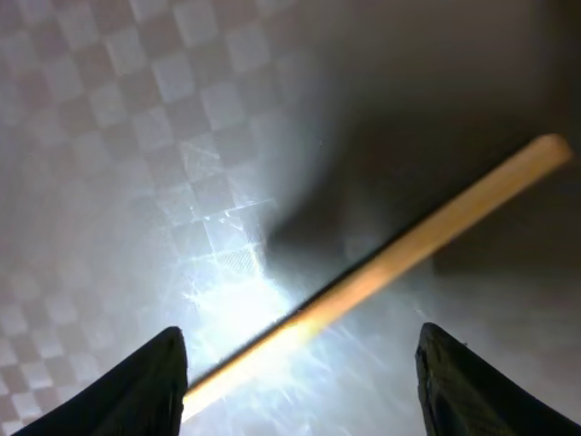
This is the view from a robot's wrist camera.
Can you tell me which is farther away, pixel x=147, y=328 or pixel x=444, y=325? pixel x=147, y=328
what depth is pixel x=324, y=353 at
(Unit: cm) approximately 13.0 centimeters
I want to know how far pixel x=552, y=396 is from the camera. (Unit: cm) approximately 11.7 centimeters
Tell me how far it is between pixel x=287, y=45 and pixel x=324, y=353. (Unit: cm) approximately 9.6 centimeters
